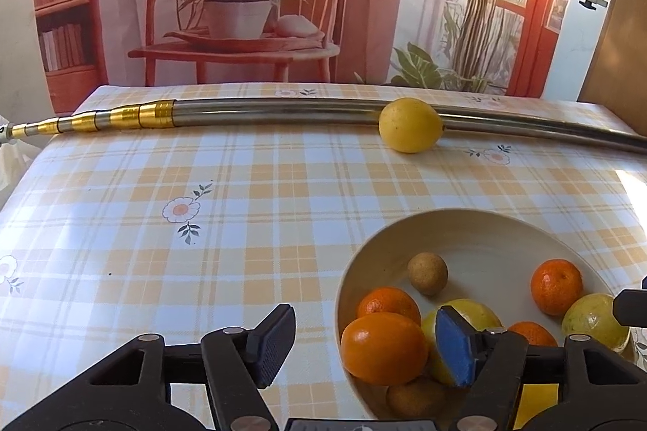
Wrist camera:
Query: If the small brown fruit at (428, 273) were pushed directly toward the centre of the photo, which way would it move in the image, right or left?
Result: left
Query: Once the picture is rotated 180 degrees, which would have the larger top-origin y pixel value, the orange at (384, 347) or the small brown fruit at (428, 273)?
Result: the small brown fruit
Query: Hit the cream bowl at (478, 229) from its left side, as seen in the image: would it move toward the picture's middle?
Result: no
